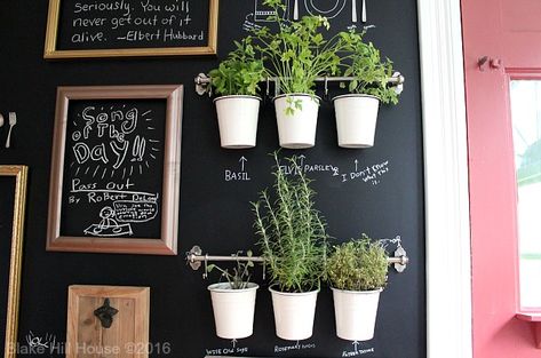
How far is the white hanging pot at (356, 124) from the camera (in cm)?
106.3
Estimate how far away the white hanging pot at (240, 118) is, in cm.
107.7
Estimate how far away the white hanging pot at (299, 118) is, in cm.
105.8
